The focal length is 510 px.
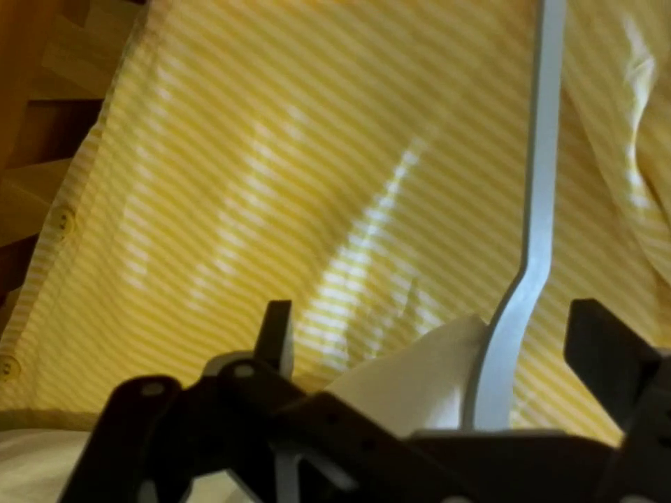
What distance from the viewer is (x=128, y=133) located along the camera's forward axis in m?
0.27

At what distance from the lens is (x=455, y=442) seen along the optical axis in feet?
0.31

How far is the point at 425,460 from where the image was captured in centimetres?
7.8

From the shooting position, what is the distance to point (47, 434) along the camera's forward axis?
0.31 m

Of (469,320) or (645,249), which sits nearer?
(469,320)

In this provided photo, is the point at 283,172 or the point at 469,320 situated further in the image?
the point at 283,172

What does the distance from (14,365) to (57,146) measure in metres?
0.15

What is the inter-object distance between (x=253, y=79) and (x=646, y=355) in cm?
19.8

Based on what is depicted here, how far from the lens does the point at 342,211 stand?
0.26 meters

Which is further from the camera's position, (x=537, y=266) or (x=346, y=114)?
(x=346, y=114)

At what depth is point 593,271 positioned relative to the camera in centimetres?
25.1

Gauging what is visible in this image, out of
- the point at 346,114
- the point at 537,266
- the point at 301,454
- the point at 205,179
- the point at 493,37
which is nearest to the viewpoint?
the point at 301,454

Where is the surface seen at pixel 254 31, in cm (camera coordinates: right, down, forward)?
(-3.8, -10.3, 24.0)

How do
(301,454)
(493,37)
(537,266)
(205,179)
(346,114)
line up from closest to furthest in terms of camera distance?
(301,454) < (537,266) < (493,37) < (346,114) < (205,179)

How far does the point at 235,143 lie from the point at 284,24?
6.0 cm

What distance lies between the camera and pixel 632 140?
20.2 centimetres

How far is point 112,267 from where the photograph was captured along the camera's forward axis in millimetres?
289

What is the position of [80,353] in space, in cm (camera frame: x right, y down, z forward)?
(-15.5, 6.2, 31.1)

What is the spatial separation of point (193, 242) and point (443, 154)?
13.7cm

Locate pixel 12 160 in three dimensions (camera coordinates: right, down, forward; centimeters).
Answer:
(-16.0, -4.5, 25.5)

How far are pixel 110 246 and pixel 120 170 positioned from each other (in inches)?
1.75

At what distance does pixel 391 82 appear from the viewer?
9.19 inches

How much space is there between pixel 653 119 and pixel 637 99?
13 millimetres
